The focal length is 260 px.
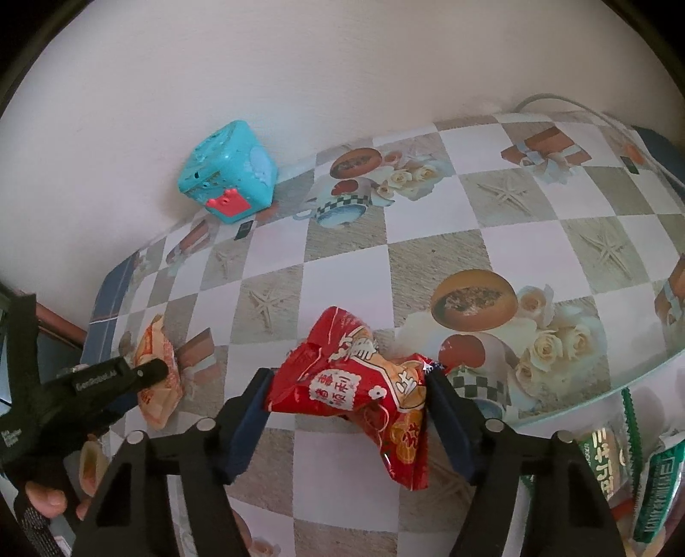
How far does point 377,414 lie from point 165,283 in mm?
329

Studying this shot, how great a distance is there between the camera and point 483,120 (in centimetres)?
19.5

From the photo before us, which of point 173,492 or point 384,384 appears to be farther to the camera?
point 173,492

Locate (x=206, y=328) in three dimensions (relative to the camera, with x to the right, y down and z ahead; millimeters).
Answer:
(-131, 24, 220)

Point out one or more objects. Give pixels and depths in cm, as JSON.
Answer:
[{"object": "orange packet", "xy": [160, 404], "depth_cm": 16.9}, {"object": "teal toy box", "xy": [229, 172], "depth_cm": 20.2}, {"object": "crumpled red snack bag", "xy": [343, 346], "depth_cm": 11.4}]

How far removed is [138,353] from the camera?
190 millimetres

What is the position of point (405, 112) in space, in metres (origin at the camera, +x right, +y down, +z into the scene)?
(0.062, -0.202, 0.221)

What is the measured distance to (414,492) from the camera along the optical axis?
11.2 cm

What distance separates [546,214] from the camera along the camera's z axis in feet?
0.474

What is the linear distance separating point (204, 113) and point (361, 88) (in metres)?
0.176

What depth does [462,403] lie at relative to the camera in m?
0.084

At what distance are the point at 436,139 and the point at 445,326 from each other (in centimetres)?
18.6

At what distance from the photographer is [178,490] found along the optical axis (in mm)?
159

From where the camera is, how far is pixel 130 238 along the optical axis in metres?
0.377

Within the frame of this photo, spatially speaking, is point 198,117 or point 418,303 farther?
point 198,117

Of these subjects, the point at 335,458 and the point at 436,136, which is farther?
the point at 436,136

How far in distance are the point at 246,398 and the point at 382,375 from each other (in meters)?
0.052

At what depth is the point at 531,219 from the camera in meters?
0.148
